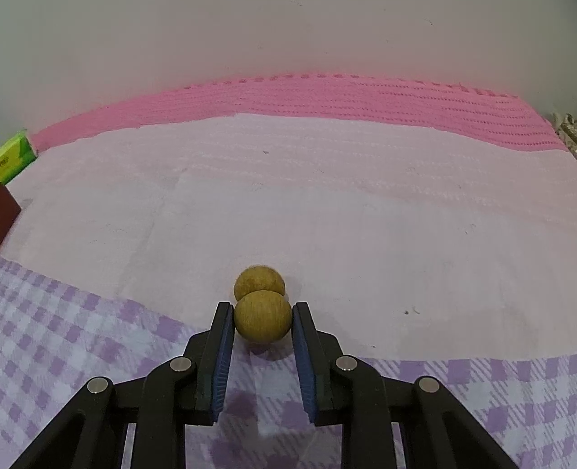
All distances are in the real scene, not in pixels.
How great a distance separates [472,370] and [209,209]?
0.20m

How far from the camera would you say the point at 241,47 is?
36.9 centimetres

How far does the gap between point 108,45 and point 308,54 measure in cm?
38.0

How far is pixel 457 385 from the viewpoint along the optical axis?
105 millimetres

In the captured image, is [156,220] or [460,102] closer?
[156,220]

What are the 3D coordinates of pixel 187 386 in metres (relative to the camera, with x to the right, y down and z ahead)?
(-0.029, 0.045, 0.069)

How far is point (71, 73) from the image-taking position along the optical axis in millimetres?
395

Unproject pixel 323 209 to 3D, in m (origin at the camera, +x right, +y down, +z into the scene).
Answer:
(0.024, -0.017, 0.191)

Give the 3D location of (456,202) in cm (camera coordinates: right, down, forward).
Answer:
(13.2, -2.6, 18.9)

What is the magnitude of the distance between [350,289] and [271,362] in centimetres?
5.8

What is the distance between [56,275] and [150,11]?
0.44 m

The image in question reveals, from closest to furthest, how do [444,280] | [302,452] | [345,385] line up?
[345,385] < [302,452] < [444,280]

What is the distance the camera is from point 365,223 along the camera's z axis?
0.18m

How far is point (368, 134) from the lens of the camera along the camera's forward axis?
25.9 centimetres

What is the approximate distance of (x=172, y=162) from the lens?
9.87 inches

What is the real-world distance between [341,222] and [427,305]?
0.08 meters

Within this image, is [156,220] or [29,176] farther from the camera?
[29,176]

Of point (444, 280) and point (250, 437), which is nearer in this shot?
point (250, 437)

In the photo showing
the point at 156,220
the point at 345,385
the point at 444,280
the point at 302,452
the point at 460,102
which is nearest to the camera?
the point at 345,385

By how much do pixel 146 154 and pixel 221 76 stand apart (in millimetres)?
233

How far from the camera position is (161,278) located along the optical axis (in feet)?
0.53

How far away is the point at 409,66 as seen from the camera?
348mm

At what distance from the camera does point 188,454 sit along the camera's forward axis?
0.09 meters
